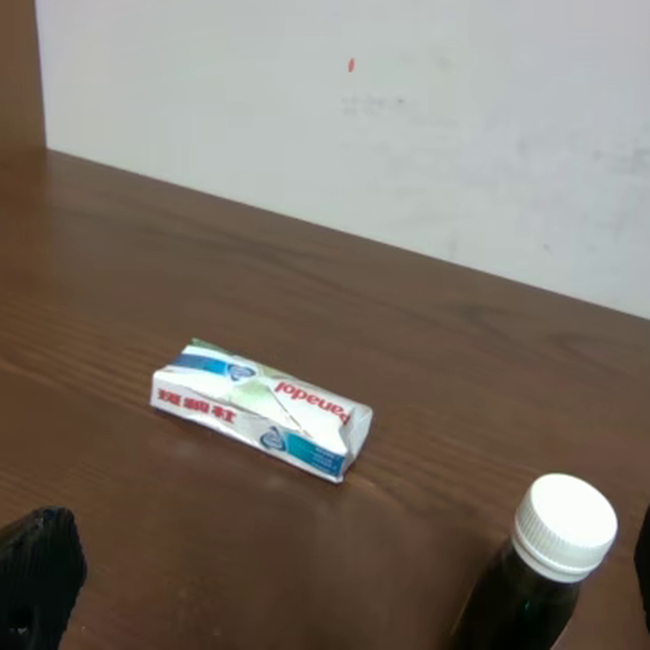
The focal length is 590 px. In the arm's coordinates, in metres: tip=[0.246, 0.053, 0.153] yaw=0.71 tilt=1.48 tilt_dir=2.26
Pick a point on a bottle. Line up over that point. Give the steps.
Bottle: at (524, 596)
Spot straight below the gripper: below the picture
Offset right in the picture: about 0.077 m
Offset up in the picture: about 0.054 m
Picture right, in the arm's axes = (cos(yaw), sin(yaw)) = (cos(0.71), sin(0.71)) = (0.758, 0.652)
Picture up, in the arm's axes = (-sin(yaw), cos(yaw)) = (-0.652, 0.758)
Move = offset right * picture right + offset up * picture up = 0.077 * (0.758, 0.652) + 0.054 * (-0.652, 0.758) = (0.023, 0.091) m
Goal = tip + move = (0.246, 0.053) + (0.023, 0.091) = (0.269, 0.144) m
Length of the move = sqrt(0.023^2 + 0.091^2) = 0.094 m
Lined up before moving (within 0.02 m)? 0.094 >= 0.02, so no
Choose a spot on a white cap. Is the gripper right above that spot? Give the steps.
White cap: at (564, 522)
Spot straight below the gripper: below the picture
Offset right in the picture: about 0.081 m
Offset up in the picture: about 0.061 m
Picture right, in the arm's axes = (cos(yaw), sin(yaw)) = (cos(0.71), sin(0.71)) = (0.758, 0.652)
Picture up, in the arm's axes = (-sin(yaw), cos(yaw)) = (-0.652, 0.758)
Move = offset right * picture right + offset up * picture up = 0.081 * (0.758, 0.652) + 0.061 * (-0.652, 0.758) = (0.022, 0.099) m
Goal = tip + move = (0.246, 0.053) + (0.022, 0.099) = (0.268, 0.152) m
Length of the move = sqrt(0.022^2 + 0.099^2) = 0.101 m
Lined up (within 0.02 m)? 0.101 >= 0.02, so no
